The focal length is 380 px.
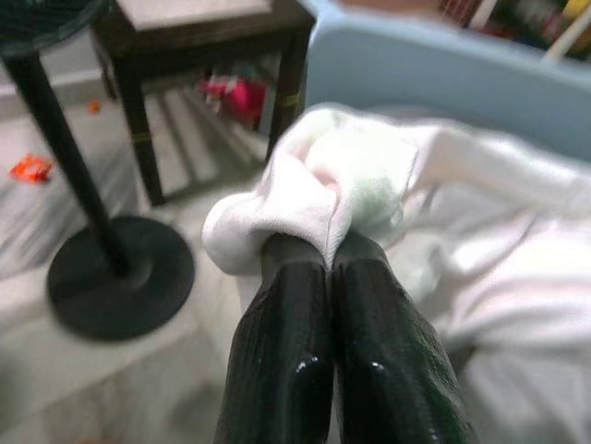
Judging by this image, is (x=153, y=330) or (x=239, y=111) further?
(x=239, y=111)

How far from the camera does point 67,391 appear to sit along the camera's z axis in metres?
0.737

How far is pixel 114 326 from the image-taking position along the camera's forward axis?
779 mm

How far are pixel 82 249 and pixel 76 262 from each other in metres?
0.031

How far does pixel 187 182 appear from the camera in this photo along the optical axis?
1.003 m

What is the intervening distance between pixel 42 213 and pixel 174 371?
19.33 inches

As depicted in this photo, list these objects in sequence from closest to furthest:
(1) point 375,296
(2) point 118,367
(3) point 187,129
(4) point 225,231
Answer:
(1) point 375,296, (4) point 225,231, (2) point 118,367, (3) point 187,129

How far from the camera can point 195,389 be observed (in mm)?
770

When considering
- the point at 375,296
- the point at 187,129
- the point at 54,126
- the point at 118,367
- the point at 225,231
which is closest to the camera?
the point at 375,296

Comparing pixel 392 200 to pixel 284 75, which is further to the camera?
pixel 284 75

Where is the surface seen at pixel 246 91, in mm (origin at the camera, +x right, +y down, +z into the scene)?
(-157, -403, 1126)

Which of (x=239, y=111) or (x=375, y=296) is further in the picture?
(x=239, y=111)

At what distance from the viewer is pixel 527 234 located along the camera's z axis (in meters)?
0.193

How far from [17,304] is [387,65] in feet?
2.850

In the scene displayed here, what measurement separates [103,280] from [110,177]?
0.955 feet

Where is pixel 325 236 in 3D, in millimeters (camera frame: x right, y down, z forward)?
(6, 3, 79)

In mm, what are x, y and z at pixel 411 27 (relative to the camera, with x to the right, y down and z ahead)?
(98, -170, 318)

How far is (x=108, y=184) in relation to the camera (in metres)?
0.940

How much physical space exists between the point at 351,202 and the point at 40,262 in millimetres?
944

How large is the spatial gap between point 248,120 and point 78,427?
0.894 m

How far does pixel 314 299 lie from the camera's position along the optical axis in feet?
0.211

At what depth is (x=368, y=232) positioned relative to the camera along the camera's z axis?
9.2 centimetres

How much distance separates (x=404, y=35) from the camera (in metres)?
0.320
